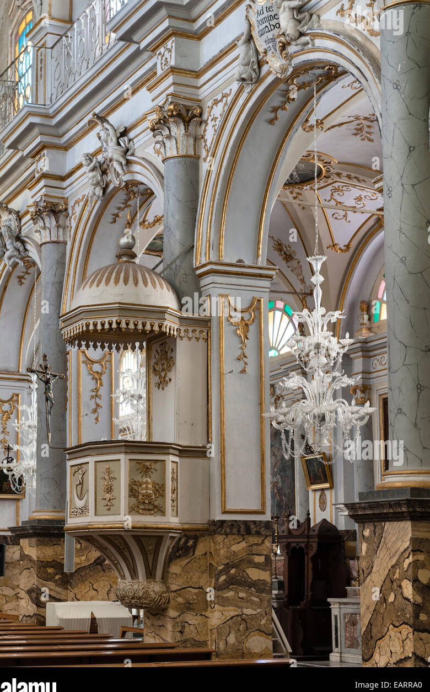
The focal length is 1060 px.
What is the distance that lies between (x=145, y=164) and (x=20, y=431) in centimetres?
715

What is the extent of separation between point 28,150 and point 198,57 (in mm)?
4424

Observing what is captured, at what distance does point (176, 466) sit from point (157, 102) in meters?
3.94

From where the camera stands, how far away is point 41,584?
13272 mm

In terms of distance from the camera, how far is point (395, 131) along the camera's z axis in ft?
23.3

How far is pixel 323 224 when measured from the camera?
17546mm

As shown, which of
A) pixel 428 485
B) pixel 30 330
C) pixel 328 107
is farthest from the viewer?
pixel 30 330

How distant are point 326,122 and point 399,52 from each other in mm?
5719

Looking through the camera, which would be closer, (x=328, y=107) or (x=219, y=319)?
(x=219, y=319)

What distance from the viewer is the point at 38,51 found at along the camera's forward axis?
46.6ft

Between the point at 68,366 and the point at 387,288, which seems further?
the point at 68,366

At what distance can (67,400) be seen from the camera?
13527 mm

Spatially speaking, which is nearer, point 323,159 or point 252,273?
point 252,273

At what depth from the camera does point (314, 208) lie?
17.2 metres

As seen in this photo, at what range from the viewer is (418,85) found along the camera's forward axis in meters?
7.08

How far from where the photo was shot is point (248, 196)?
10250 mm

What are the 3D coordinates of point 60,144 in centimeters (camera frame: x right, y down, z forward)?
(-204, -266, 1398)

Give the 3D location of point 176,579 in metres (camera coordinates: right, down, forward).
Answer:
(-0.35, 2.12, 9.65)

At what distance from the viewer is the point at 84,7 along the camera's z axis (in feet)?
45.6

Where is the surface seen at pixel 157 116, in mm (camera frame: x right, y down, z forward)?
(-570, -2288, 10534)

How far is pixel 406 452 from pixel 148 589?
367cm

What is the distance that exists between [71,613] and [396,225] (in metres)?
6.86

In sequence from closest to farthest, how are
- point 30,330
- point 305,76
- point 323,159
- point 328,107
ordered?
point 305,76 < point 328,107 < point 323,159 < point 30,330
